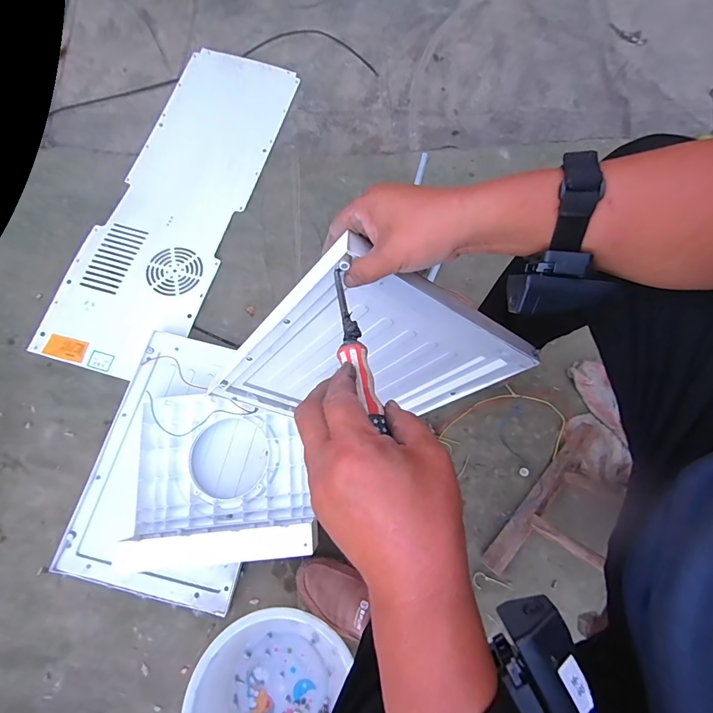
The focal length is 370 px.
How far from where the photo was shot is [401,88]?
91.0 cm

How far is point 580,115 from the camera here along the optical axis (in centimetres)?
92.4

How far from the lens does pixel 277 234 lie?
2.685ft

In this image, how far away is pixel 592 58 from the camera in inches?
38.26

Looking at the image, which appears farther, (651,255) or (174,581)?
(174,581)

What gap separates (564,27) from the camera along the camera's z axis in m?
1.004

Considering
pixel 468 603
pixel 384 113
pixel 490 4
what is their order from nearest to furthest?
1. pixel 468 603
2. pixel 384 113
3. pixel 490 4

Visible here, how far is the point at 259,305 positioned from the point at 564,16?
1152 mm

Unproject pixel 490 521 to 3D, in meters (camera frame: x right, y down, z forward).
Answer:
(0.243, 0.299, 0.676)

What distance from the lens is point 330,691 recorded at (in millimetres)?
601

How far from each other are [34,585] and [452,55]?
1.455 metres

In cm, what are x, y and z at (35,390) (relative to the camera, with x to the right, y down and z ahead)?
(-60.5, 6.5, 70.4)

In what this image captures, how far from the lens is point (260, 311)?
775mm

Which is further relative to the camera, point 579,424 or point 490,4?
point 490,4

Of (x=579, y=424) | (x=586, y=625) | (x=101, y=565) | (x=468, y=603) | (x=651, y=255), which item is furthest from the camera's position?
(x=579, y=424)

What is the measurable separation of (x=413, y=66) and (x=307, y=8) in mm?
336

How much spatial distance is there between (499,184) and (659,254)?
119 mm

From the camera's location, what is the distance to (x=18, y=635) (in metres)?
0.593

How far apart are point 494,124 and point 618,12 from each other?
1.752 feet

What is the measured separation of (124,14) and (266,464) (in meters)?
1.195

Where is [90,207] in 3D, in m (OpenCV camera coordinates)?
(-0.581, -0.325, 0.815)

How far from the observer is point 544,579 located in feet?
2.151

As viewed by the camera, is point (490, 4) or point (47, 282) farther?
point (490, 4)
